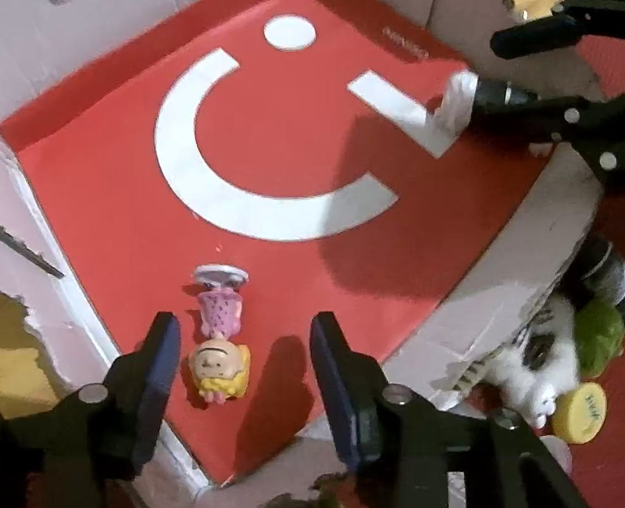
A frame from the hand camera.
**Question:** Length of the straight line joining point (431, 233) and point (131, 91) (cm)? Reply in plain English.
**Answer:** A string stretched from point (431, 233) to point (131, 91) would measure 18.5 cm.

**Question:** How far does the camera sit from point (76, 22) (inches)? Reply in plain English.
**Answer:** Point (76, 22) appears at a camera distance of 5.9 in.

